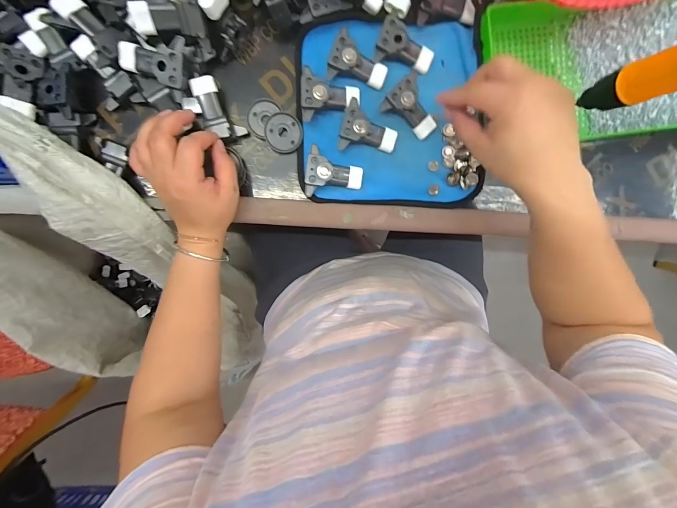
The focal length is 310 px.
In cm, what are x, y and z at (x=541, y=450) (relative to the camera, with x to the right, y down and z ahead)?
(13.2, 12.8, 19.9)

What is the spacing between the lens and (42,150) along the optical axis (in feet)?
0.952

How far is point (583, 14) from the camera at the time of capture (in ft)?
1.142

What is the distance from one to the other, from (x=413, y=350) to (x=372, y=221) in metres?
0.160

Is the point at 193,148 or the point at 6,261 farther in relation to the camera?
the point at 6,261

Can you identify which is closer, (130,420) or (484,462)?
(484,462)

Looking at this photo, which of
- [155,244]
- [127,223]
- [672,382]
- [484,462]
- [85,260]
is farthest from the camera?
[85,260]

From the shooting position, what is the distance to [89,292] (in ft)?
1.816

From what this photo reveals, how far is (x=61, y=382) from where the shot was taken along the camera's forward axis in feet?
3.936

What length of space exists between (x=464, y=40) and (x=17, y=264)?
0.642 metres

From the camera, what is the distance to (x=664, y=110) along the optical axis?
35.5 cm

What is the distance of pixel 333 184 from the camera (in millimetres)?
352

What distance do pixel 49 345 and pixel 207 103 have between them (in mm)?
477

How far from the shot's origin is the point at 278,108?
1.148 ft

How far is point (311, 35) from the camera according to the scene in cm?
34.0

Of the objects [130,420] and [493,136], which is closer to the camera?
[493,136]

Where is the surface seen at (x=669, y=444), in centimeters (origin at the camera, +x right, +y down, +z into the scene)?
(20.2, 11.7, 18.7)

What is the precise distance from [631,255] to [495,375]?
4.905ft

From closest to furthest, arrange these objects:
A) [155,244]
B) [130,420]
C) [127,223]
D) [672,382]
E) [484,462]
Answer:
[484,462]
[672,382]
[130,420]
[127,223]
[155,244]

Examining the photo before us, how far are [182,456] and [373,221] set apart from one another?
0.958 ft

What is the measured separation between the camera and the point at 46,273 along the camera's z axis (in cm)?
46.8

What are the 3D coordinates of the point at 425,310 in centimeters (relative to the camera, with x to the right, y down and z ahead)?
(10.4, 6.8, 36.5)

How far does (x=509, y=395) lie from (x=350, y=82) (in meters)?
0.345
